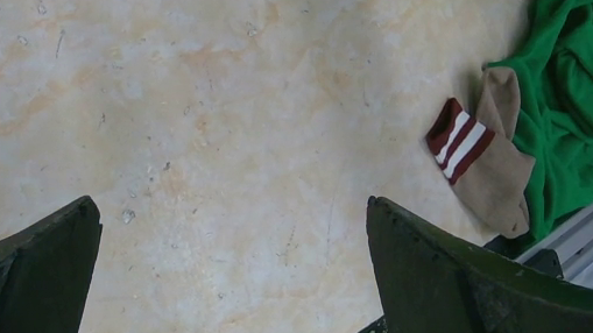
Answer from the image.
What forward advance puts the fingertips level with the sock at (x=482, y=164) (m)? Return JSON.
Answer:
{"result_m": 0.199}
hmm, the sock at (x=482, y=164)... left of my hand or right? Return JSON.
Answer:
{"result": "right"}
